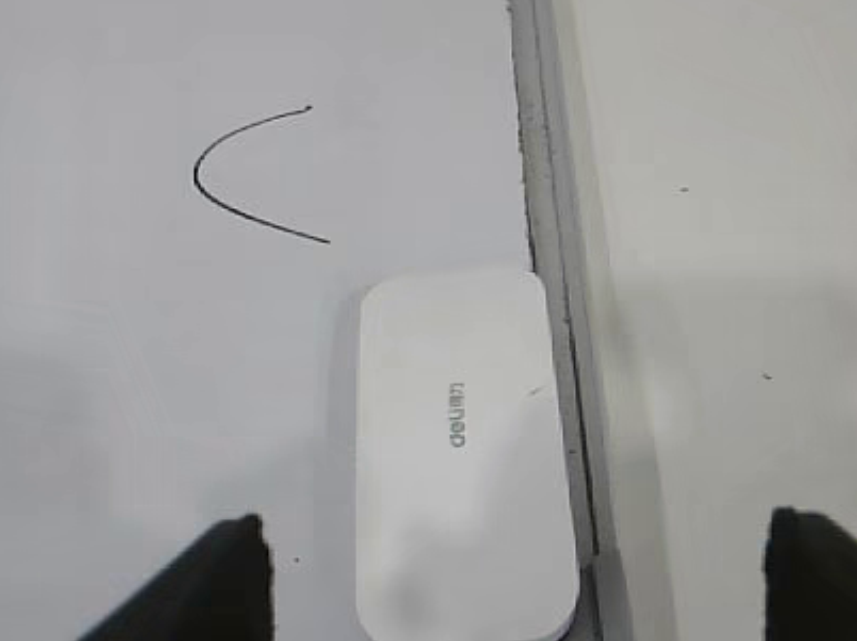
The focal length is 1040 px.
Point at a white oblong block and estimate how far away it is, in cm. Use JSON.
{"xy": [461, 463], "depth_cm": 31.5}
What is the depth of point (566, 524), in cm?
30.3
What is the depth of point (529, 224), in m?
0.408
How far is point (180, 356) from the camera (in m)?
0.377
